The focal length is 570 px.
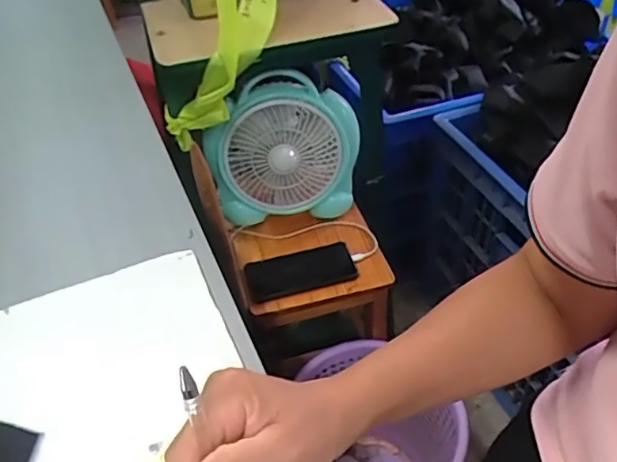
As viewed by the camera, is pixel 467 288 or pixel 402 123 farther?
pixel 402 123

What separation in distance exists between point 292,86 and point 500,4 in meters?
0.848

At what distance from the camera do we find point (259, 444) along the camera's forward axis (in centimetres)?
28.7

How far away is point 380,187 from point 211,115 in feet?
1.263

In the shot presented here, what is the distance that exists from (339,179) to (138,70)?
0.743 metres

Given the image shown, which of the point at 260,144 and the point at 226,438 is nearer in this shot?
the point at 226,438

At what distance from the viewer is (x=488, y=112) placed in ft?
3.511

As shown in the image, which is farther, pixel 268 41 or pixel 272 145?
pixel 272 145

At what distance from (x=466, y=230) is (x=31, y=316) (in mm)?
891

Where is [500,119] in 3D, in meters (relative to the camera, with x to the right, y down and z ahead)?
(0.344, -0.201, 1.030)

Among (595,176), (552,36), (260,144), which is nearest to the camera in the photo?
(595,176)

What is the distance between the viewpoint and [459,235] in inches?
46.17

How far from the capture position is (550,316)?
0.415 meters

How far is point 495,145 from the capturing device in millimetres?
994

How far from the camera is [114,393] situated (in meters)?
0.390

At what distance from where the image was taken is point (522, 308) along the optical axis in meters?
0.415

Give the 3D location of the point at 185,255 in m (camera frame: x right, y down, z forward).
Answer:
(-0.104, 0.021, 0.485)

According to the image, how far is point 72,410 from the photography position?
1.244 ft

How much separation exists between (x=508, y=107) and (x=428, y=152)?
0.167 metres

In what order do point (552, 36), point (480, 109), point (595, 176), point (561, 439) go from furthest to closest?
point (552, 36) → point (480, 109) → point (561, 439) → point (595, 176)

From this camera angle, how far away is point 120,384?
0.394m

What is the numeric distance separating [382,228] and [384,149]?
21.5cm

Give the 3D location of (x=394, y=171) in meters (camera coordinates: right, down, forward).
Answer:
(0.158, -0.110, 1.058)
